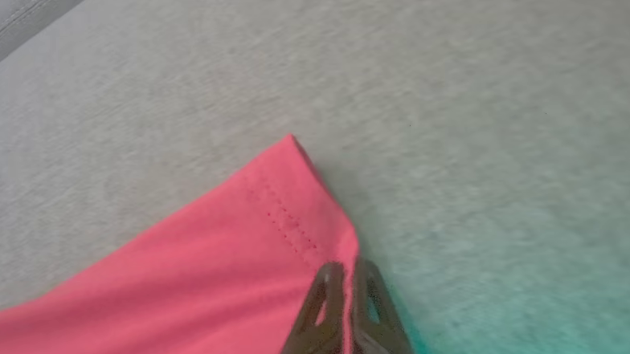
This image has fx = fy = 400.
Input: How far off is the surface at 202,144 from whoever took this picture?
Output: I'd estimate 13.7 cm.
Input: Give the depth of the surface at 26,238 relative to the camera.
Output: 14.5 cm or so.
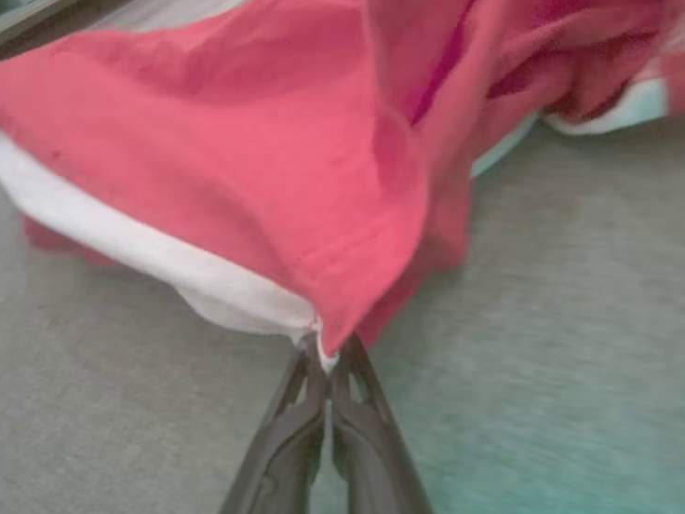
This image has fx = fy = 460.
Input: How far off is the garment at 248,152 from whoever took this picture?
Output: I'd estimate 14.8 cm.
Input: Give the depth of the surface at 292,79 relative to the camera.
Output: 17.2 cm or so.
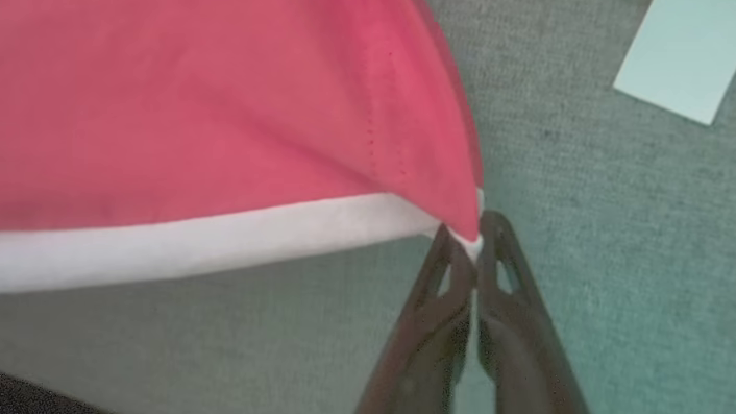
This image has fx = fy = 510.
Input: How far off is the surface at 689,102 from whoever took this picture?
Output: I'd estimate 11.6 cm.
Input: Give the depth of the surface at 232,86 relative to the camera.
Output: 16.1 cm or so.
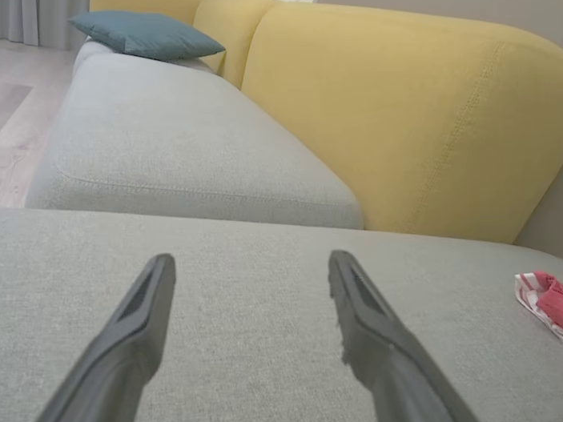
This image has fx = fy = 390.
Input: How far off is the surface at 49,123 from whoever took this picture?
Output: I'd estimate 160.1 cm.
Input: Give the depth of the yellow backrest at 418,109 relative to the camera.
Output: 70.8 cm or so.
